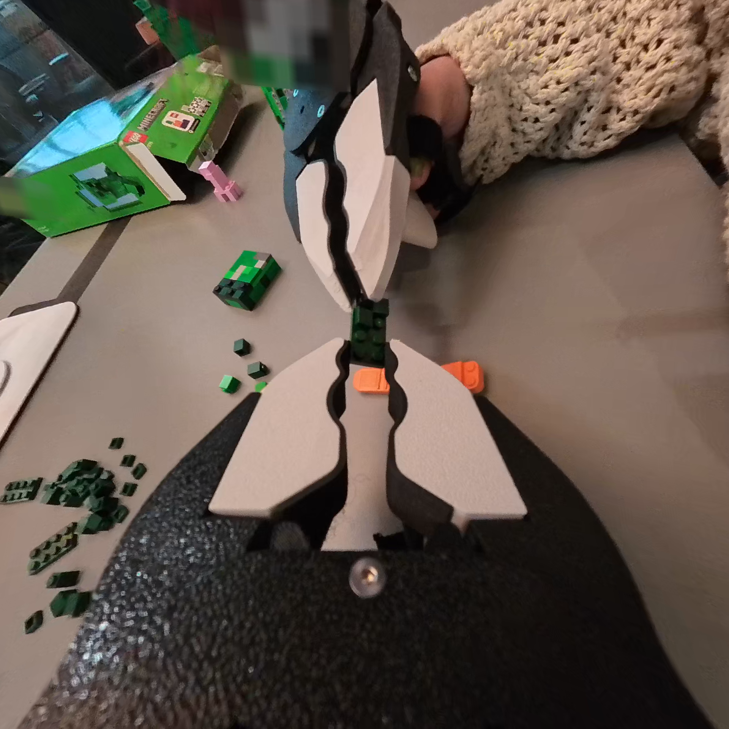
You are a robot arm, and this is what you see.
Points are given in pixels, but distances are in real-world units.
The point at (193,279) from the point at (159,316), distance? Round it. ~0.05 metres
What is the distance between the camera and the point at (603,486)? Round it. ~0.13 metres
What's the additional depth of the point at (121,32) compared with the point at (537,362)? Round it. ~0.85 metres
